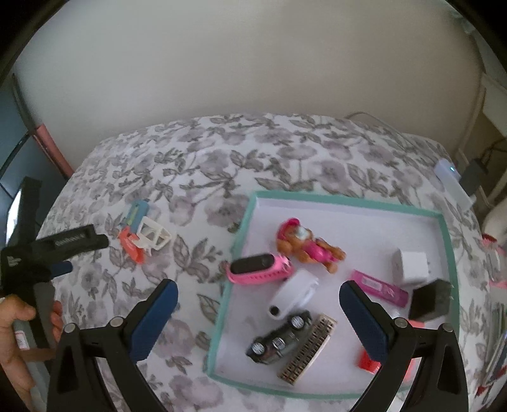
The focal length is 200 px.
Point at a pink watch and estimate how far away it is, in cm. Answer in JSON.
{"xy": [258, 269], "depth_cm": 17.6}
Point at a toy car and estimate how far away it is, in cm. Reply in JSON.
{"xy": [281, 338], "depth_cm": 15.4}
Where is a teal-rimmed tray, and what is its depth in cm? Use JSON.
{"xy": [349, 201], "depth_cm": 23.0}
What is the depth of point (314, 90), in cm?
37.3
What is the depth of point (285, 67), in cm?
34.3
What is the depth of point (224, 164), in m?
0.339
